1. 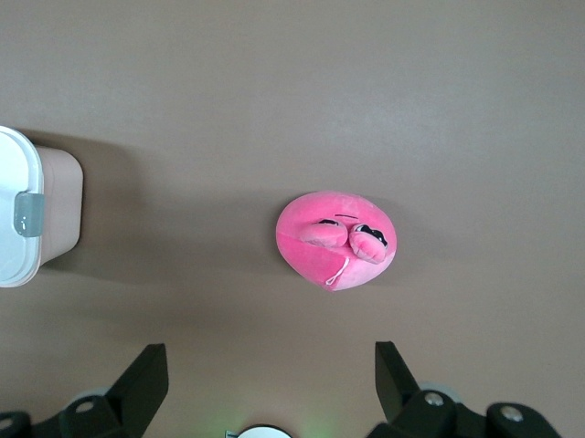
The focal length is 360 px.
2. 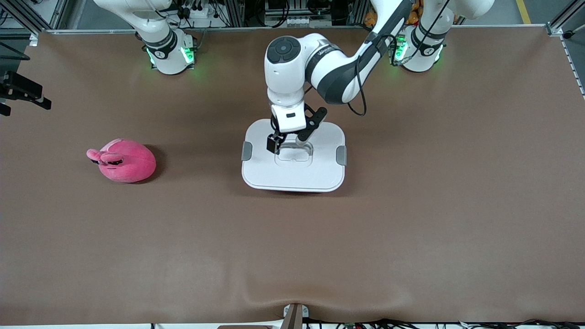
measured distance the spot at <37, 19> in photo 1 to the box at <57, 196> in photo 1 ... 33cm
